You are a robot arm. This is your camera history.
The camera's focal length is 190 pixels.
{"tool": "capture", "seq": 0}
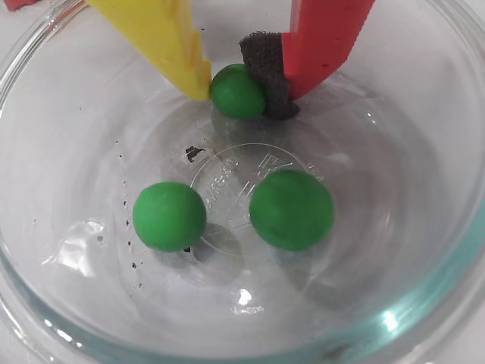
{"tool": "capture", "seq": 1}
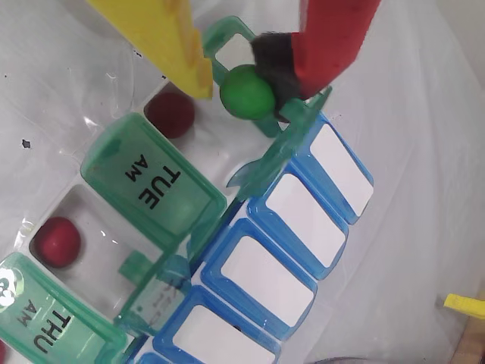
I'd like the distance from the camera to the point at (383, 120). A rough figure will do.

6 inches.

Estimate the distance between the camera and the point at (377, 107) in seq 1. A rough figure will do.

6 inches.

